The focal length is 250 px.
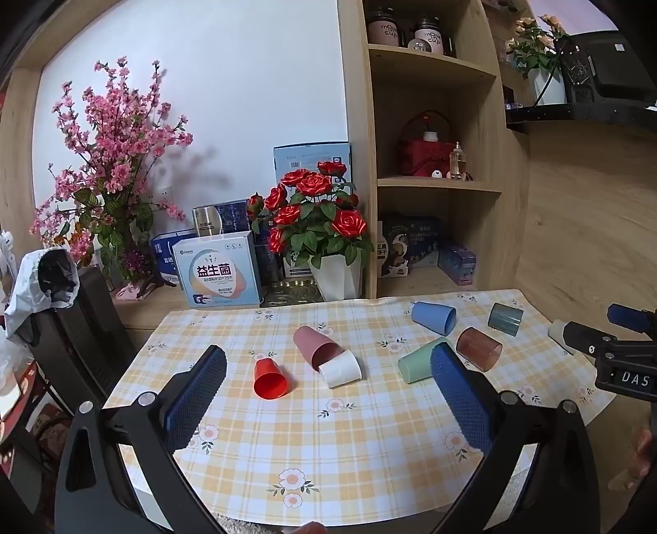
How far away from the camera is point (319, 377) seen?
48.7 centimetres

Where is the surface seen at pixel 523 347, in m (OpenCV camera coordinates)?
(0.495, 0.188, 0.474)

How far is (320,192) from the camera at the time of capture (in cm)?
53.0

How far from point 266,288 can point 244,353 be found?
379mm

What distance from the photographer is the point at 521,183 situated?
1.932 ft

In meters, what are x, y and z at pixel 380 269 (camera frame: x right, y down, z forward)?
(0.195, -0.014, 0.921)

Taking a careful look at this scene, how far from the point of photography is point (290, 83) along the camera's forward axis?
30.20 inches

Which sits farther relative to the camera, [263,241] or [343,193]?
[263,241]

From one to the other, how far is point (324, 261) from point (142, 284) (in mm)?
865

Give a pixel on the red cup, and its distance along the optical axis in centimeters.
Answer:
(270,377), 46.1 centimeters

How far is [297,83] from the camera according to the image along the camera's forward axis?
30.30 inches

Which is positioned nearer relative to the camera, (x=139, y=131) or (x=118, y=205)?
(x=139, y=131)

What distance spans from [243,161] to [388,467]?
3.401 feet

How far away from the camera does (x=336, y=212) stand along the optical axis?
0.591 metres

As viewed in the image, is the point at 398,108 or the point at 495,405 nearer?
the point at 495,405

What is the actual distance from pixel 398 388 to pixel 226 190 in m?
0.926

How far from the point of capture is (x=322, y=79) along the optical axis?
76.6cm

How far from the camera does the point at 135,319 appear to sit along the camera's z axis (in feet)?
2.465
